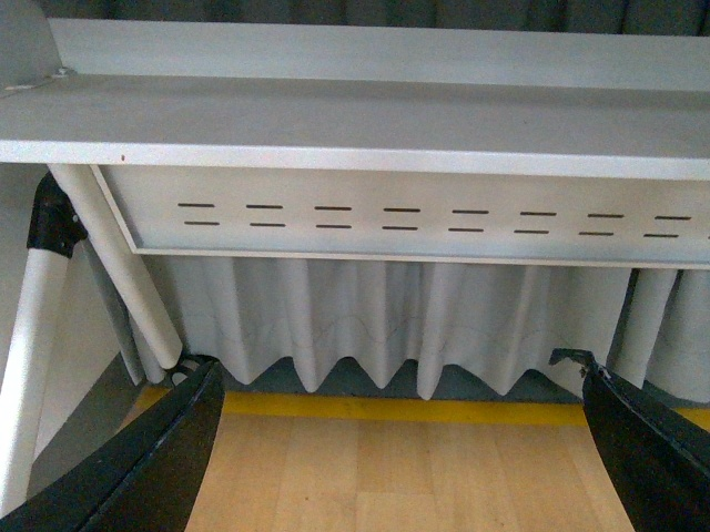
1. Is the distance from the camera to the spot at (423, 333) greater than the distance to the spot at (638, 442)?
Options: No | Yes
Yes
2. Could you check if the spot at (412, 376) is closer to the camera than 130cm?
Options: Yes | No
Yes
3. Tell me whether the spot at (545, 364) is closer to the camera than the spot at (412, 500).
Options: Yes | No
No
4. Of the spot at (162, 316) and the spot at (298, 425), which one is farther from the camera?
Options: the spot at (162, 316) | the spot at (298, 425)
the spot at (298, 425)
5. Next, the distance between the spot at (298, 425) and the spot at (423, 333).
Options: 45.2cm | 27.9cm | 17.2cm
27.9cm
